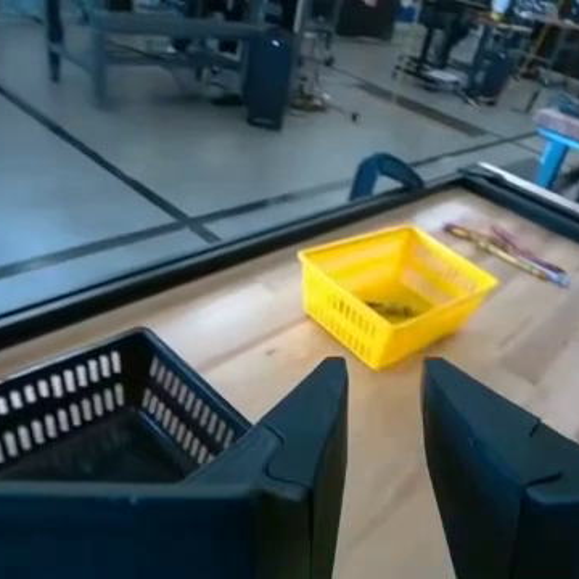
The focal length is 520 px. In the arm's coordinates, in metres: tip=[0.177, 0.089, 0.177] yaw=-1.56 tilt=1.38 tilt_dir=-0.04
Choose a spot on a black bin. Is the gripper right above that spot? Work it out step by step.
Black bin: pixel (36, 422)
Spot straight below the gripper: below the image
Error right in the image ≈ -0.143 m
Error up in the image ≈ 0.120 m
Image right, in the arm's axes = (cos(yaw), sin(yaw)) = (cos(-1.56), sin(-1.56)) = (0.011, -1.000)
Image up, in the arm's axes = (-sin(yaw), cos(yaw)) = (1.000, 0.011)
Move = error right · image right + error up · image up = -0.143 · (0.011, -1.000) + 0.120 · (1.000, 0.011) = (0.118, 0.144) m
New position = tip + move = (0.177, 0.089) + (0.118, 0.144) = (0.295, 0.233) m
Distance to move = √(0.118² + 0.144²) = 0.186 m
Lined up (within 0.02 m)? 0.186 ≥ 0.02, so no
